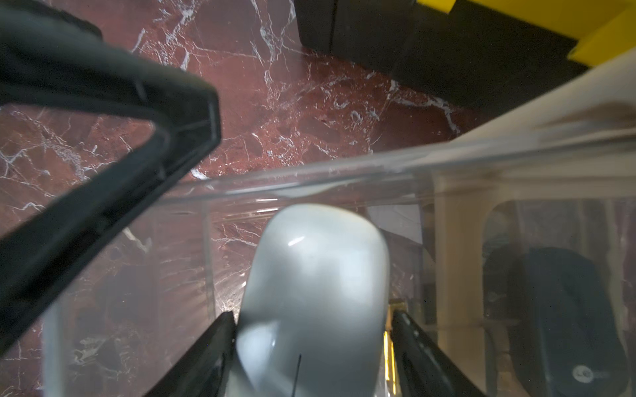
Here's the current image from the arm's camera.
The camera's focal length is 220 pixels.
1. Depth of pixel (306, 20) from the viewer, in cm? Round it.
Approx. 23cm
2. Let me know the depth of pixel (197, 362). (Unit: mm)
Approx. 67mm
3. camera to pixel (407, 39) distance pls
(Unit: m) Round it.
Approx. 0.20m
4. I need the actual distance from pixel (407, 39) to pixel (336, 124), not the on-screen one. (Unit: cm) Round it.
Approx. 10cm
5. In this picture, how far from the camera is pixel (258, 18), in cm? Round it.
Approx. 28cm
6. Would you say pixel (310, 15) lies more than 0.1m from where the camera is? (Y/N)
Y
